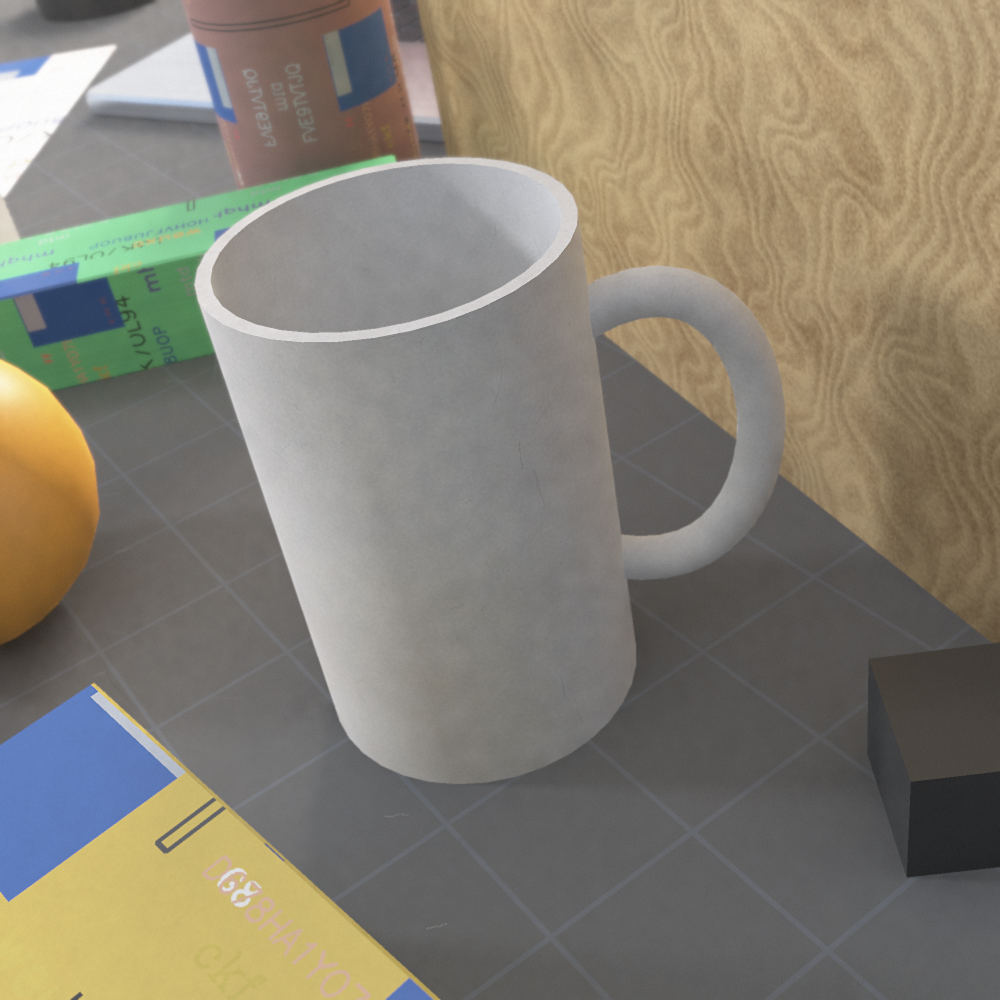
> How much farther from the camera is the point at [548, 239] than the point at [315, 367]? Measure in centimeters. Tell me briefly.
by 4.0 cm
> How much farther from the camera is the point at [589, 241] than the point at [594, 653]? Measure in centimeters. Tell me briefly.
by 12.8 cm
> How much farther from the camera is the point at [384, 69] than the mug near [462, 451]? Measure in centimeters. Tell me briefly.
by 25.3 cm
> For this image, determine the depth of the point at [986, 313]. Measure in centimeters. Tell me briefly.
About 25.1 cm from the camera.
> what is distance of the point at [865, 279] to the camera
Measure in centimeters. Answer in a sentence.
The depth is 28.2 cm.
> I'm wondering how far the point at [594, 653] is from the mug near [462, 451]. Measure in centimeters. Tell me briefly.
roughly 6.7 cm
